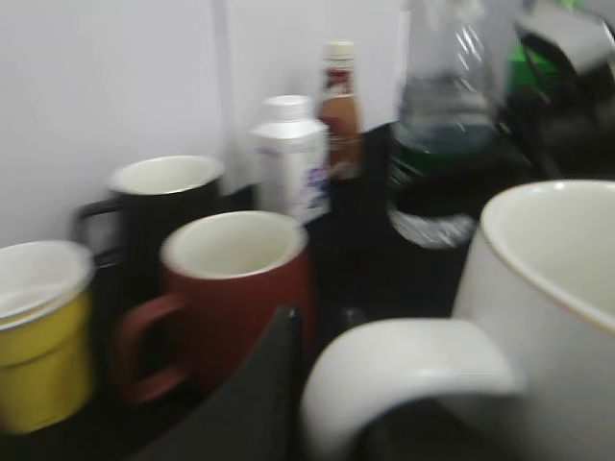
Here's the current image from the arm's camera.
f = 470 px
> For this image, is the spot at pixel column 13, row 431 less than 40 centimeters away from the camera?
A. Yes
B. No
A
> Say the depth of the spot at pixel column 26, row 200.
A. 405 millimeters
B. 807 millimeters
A
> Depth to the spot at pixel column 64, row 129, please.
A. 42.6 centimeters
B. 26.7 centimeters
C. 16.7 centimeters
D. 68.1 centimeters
A
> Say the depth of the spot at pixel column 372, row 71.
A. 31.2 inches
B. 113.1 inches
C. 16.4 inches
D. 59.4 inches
A
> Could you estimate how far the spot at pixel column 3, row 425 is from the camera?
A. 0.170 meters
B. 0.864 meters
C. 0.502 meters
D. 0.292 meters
D
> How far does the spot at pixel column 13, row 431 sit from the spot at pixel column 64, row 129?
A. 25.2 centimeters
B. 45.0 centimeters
A
